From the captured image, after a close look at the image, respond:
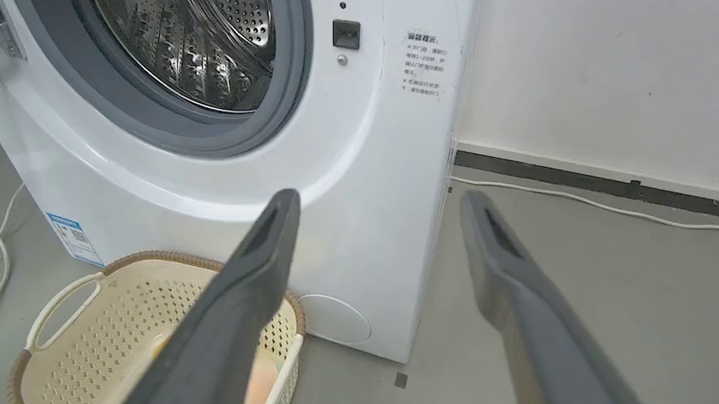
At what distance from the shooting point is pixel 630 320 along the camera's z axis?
668 millimetres

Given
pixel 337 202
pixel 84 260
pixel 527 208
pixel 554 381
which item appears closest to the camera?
pixel 554 381

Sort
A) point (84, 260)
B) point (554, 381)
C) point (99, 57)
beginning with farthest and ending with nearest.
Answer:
point (84, 260), point (99, 57), point (554, 381)

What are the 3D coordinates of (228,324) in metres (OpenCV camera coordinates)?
(-0.023, 0.021, 0.071)

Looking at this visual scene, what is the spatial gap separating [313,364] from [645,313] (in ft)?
1.839

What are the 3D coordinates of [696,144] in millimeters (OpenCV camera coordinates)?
(670, -115, 767)

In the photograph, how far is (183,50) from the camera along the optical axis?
493 mm

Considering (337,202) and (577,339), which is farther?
(337,202)

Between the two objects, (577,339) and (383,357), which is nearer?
(577,339)

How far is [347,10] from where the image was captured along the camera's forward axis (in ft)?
1.007

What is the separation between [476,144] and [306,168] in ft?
1.963

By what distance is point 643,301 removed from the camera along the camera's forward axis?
2.282 feet

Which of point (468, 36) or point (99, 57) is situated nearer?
point (468, 36)

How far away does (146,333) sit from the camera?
0.625 metres

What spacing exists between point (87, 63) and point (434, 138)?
41.6 cm

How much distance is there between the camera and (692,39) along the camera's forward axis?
0.661 metres

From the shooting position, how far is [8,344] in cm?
63.2

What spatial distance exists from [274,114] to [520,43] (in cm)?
58.1

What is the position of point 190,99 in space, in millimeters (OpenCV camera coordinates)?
(-226, -138, 533)

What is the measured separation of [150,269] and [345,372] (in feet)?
1.039

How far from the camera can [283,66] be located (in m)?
0.352

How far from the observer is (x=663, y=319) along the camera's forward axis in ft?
2.192

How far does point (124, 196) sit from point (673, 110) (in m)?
0.953
